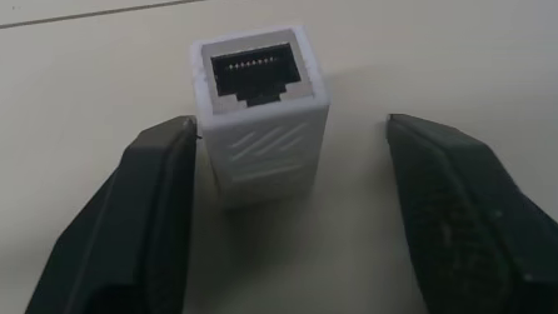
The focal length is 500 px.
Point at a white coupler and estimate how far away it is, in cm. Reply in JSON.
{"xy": [260, 118], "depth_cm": 8.1}
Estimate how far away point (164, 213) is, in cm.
7.1
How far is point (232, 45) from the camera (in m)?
0.09
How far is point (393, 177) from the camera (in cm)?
10.5
